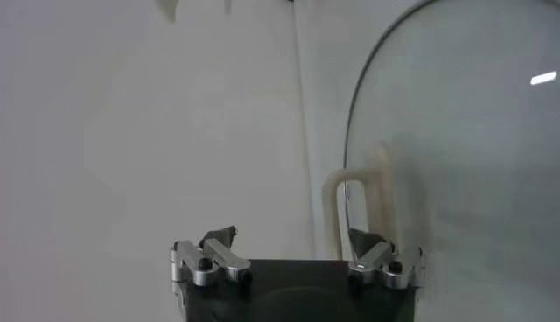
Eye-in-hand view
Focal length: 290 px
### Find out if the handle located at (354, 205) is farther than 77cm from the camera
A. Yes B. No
B.

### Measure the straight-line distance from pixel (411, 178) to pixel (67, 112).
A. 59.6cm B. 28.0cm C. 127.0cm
A.

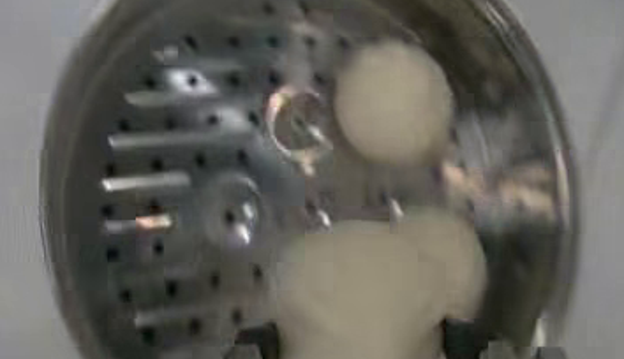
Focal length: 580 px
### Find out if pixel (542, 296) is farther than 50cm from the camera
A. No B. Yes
A.

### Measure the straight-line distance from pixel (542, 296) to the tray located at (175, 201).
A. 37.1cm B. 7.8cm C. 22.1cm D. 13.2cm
C.

